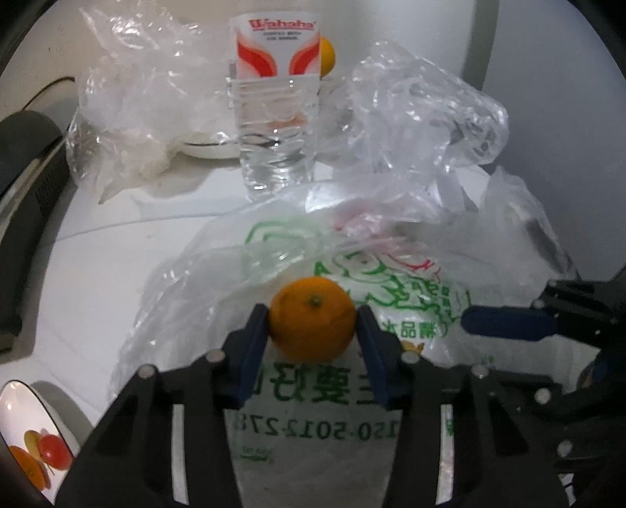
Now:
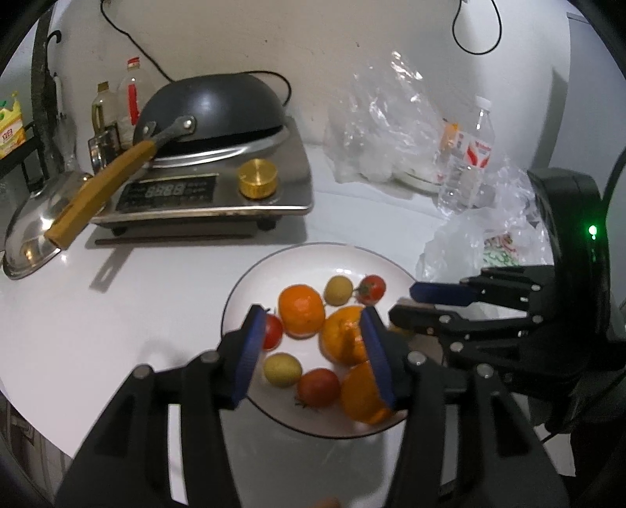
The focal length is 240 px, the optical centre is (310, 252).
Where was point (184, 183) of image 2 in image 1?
out of view
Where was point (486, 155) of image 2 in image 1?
[301, 40]
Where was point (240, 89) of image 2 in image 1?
out of view
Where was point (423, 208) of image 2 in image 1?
[218, 200]
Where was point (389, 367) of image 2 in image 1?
on the gripper
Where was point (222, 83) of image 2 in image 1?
out of view
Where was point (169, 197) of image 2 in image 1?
out of view
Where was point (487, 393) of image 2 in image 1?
on the gripper
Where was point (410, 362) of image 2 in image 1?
on the gripper
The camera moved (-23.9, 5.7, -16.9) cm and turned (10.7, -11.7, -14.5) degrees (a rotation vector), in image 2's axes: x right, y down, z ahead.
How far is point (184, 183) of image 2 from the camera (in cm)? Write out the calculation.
Match in image 1: out of view, so can't triangulate
Estimated depth ≈ 23.2 cm
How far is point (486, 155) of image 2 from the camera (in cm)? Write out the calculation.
Match in image 1: (301, 40)
Lens distortion: too large to triangulate
Estimated depth ≈ 29.0 cm
